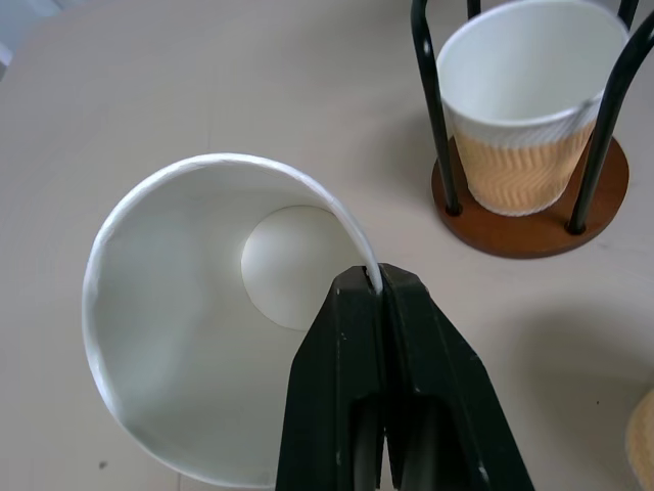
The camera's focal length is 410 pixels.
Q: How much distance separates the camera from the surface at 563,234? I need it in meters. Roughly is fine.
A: 0.22 m
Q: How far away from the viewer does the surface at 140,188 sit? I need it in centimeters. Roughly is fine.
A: 9 cm
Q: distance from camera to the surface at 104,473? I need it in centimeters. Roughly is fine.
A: 26 cm
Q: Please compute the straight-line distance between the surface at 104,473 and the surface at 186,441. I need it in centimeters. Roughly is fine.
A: 23 cm
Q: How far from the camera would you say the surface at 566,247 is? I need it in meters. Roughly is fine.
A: 0.22 m
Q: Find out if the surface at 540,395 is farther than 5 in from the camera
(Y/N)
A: Y
